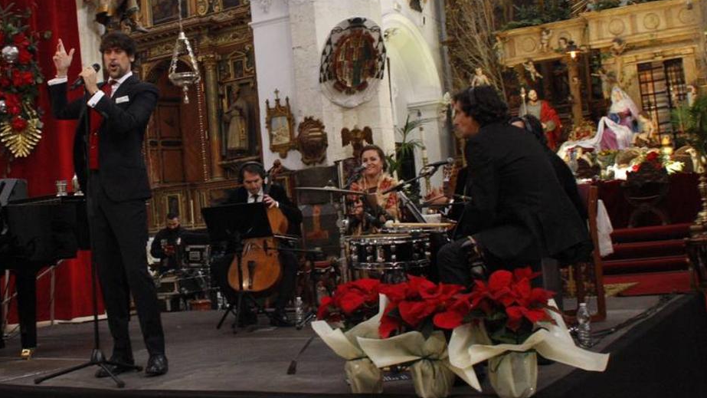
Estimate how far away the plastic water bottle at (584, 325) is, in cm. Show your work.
Endpoints: (582, 301), (584, 348)
Real size ≈ 22.5 cm
Size in the image = √((584 - 582)² + (348 - 301)²) = 47 px
Focal length ≈ 1030 px
Depth = focal length · real size / size in the image = 1030 · 22.5 / 47 = 493.1 cm
